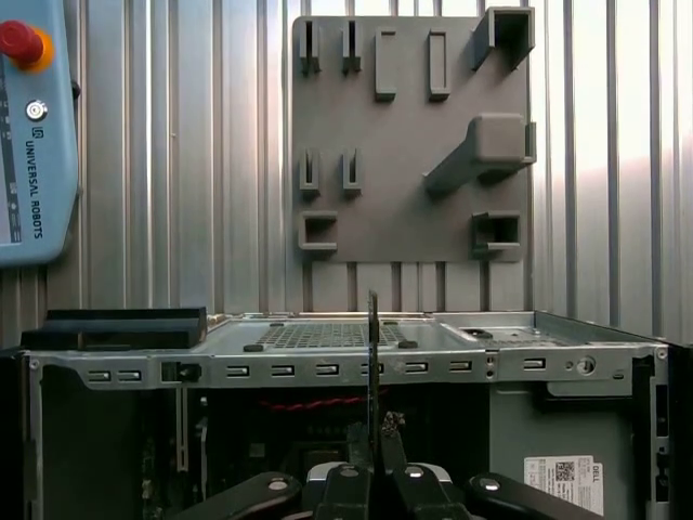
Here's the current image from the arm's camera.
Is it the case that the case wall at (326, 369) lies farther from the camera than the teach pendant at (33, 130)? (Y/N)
N.

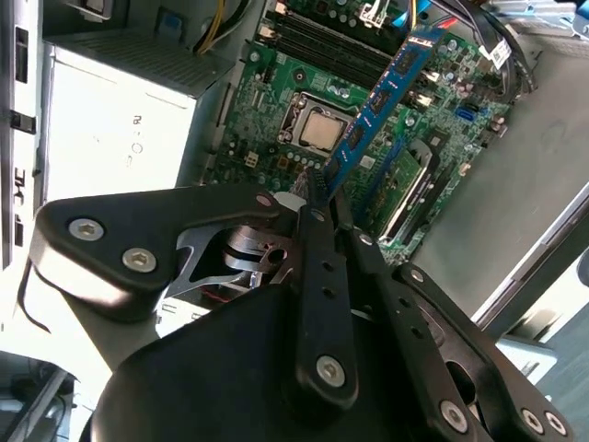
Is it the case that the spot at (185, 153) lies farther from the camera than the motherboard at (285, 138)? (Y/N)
N.

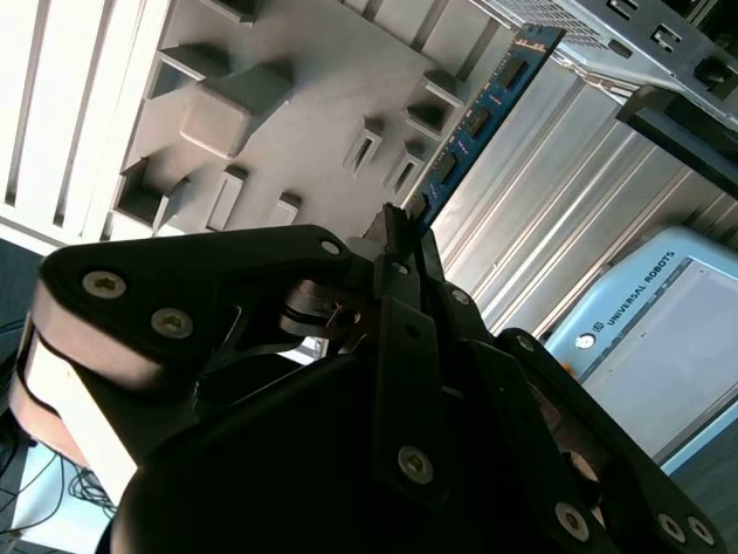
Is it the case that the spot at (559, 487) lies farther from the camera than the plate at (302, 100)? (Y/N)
N.

